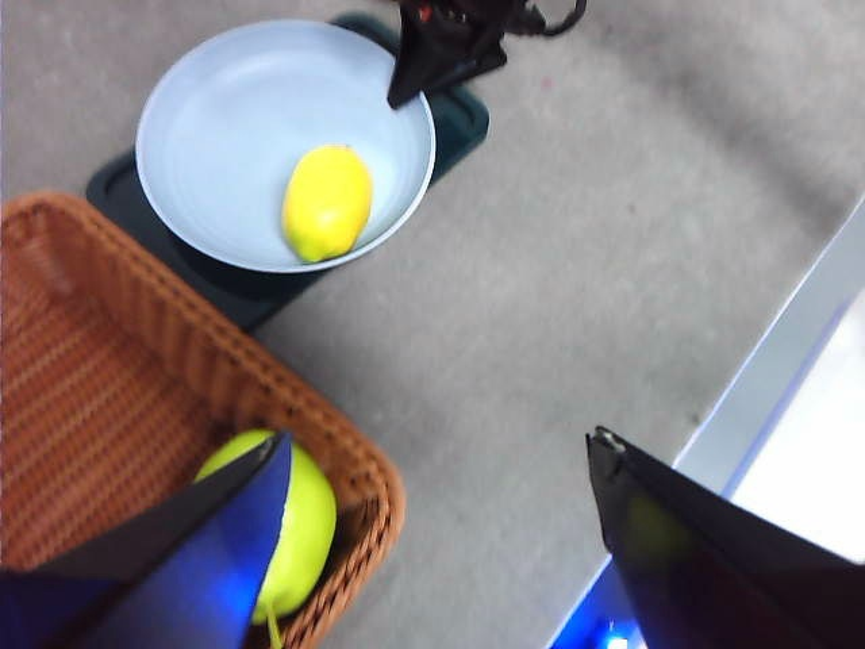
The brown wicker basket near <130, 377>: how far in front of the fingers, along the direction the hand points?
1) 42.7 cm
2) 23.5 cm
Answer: 2) 23.5 cm
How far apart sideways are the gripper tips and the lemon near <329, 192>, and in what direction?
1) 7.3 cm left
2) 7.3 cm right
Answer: 1) 7.3 cm left
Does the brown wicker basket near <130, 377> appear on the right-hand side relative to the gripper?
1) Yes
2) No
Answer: 2) No
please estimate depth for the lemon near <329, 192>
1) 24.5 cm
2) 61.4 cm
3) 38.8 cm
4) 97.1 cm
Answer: 3) 38.8 cm
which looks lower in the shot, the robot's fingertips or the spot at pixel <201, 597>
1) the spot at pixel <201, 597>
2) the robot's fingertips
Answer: 1) the spot at pixel <201, 597>
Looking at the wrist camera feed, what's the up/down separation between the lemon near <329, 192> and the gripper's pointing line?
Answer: 1.4 cm up
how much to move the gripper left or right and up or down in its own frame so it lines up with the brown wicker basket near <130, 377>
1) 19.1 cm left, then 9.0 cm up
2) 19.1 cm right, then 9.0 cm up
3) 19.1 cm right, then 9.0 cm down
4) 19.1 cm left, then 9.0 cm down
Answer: 4) 19.1 cm left, then 9.0 cm down
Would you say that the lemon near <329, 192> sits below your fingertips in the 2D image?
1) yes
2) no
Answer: 2) no
